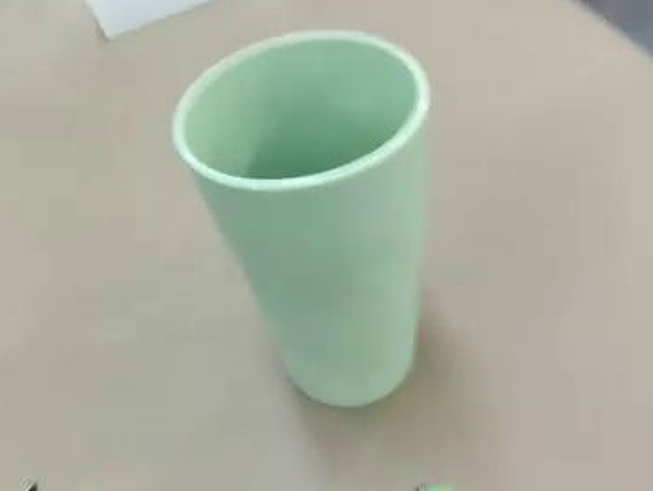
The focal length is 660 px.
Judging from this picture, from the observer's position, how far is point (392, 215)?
22.3cm

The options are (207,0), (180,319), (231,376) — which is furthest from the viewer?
(207,0)

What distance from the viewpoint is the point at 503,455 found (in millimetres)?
289

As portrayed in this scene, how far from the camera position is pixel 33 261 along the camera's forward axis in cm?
42.0

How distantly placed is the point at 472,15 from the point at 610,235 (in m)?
0.256

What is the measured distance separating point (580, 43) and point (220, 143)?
14.35 inches

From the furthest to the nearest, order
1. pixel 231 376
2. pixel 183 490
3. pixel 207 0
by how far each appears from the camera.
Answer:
pixel 207 0 → pixel 231 376 → pixel 183 490

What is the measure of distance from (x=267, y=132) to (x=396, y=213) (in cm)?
7.6

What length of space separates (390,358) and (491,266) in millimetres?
100

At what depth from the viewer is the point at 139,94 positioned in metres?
0.533

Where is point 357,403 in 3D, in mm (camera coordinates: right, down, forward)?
(16, 76, 315)

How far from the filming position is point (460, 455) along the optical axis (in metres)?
0.292

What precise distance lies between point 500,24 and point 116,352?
15.54 inches

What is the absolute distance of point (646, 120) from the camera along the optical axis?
1.392 feet

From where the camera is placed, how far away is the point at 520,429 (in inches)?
11.67

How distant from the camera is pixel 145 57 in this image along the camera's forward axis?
57.5 cm

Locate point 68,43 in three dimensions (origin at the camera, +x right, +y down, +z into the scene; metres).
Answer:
(-0.258, -0.214, 0.629)

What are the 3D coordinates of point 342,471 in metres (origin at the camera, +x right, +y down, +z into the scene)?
(0.009, 0.104, 0.295)

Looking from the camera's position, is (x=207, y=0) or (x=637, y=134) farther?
(x=207, y=0)

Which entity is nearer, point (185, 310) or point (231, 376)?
point (231, 376)

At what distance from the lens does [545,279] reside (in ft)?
1.150

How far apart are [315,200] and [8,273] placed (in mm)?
303

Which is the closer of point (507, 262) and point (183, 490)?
point (183, 490)
